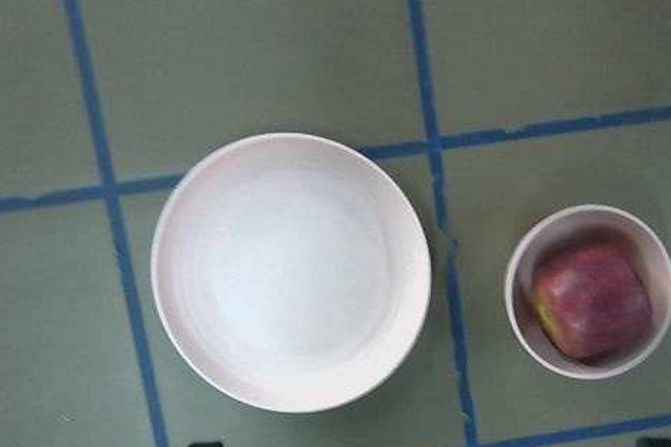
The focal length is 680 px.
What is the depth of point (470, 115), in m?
0.497
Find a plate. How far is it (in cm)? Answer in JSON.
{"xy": [288, 272], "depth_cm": 49.9}
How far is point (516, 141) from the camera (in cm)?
50.3
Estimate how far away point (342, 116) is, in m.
0.491
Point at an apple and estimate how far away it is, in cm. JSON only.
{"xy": [593, 300], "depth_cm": 45.1}
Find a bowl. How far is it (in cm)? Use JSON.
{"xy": [527, 326], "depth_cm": 48.5}
